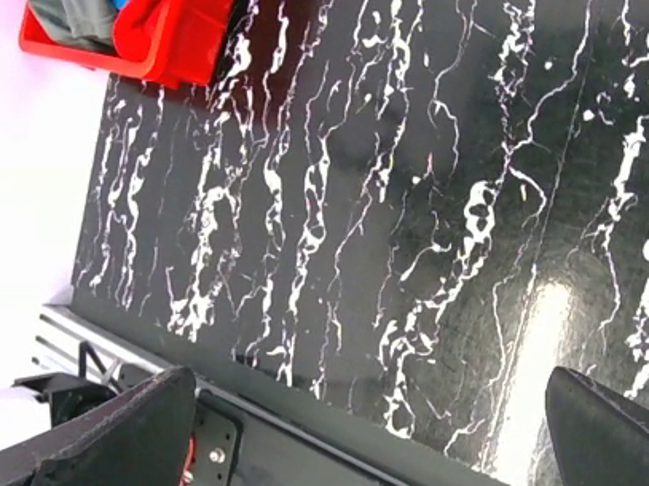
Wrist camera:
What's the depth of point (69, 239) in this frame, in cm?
Approximately 84.1 centimeters.

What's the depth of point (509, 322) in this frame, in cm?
Approximately 42.5 centimeters.

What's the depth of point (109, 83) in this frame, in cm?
Approximately 79.9 centimeters.

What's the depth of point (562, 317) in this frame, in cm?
Approximately 40.2 centimeters.

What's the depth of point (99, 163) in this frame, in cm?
Approximately 79.4 centimeters.

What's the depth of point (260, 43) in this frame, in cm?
Approximately 62.9 centimeters.

